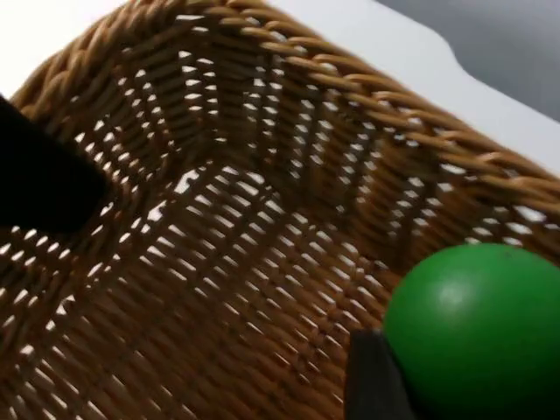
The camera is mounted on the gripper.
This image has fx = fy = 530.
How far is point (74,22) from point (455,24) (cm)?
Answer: Roughly 34.1 cm in a straight line.
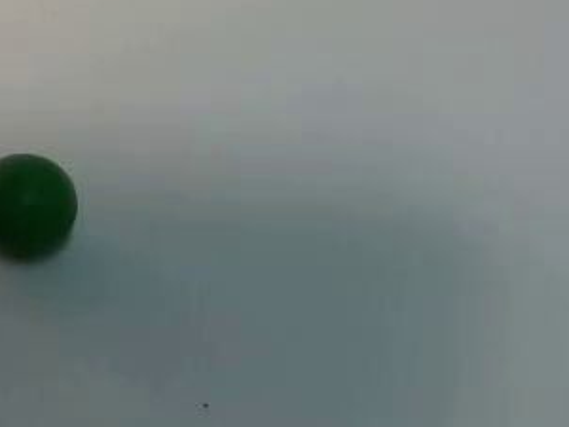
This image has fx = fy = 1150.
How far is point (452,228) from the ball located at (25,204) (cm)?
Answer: Roughly 19.5 cm in a straight line.
